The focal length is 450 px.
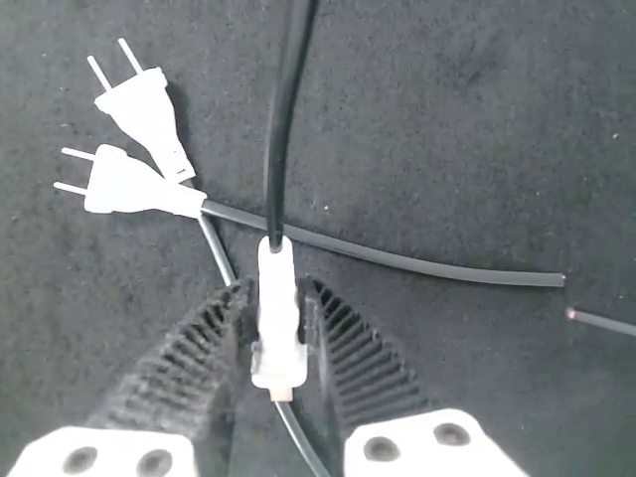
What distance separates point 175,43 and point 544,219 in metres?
0.151

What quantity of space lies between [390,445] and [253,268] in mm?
101

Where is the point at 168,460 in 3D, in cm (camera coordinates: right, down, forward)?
(-2.3, 3.7, 7.3)

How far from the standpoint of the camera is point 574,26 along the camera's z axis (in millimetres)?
164

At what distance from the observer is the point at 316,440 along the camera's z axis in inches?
6.56

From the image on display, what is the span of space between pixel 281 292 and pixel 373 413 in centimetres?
4.7

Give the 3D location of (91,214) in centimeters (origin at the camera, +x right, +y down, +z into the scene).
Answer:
(-8.3, -0.7, 17.1)

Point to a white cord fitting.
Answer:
(278,342)

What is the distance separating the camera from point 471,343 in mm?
165

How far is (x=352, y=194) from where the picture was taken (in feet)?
0.549

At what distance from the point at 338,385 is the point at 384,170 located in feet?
0.313

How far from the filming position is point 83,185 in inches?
6.75

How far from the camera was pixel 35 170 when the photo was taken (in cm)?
17.2

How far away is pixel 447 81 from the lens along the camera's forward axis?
0.544 feet

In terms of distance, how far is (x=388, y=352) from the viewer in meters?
0.097
